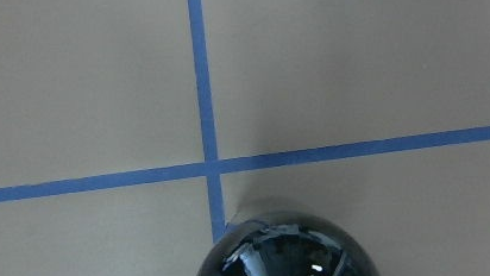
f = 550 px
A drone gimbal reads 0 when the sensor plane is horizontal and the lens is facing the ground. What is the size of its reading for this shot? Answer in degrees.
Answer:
3°
